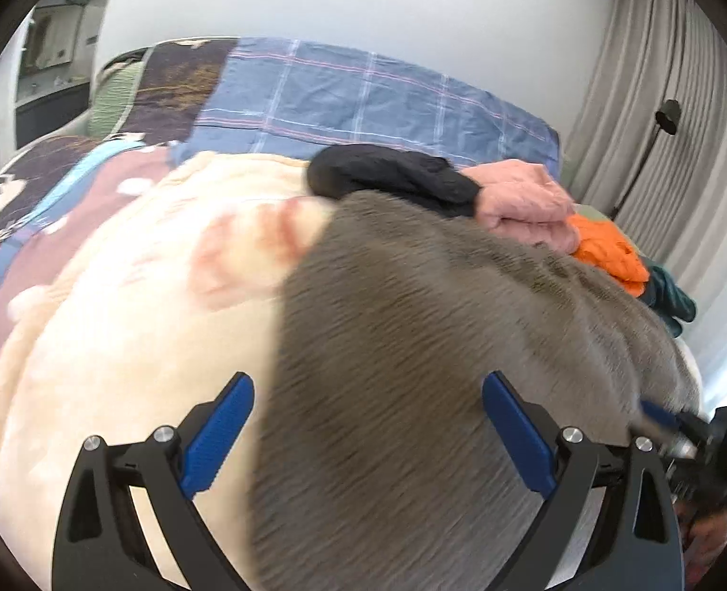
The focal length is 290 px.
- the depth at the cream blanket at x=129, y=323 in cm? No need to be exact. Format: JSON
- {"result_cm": 18}
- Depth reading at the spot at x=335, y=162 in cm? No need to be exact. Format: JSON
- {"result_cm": 36}
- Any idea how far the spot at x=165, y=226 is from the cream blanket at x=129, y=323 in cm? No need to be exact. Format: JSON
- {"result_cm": 17}
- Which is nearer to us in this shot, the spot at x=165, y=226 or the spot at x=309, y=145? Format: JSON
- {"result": "spot at x=165, y=226"}
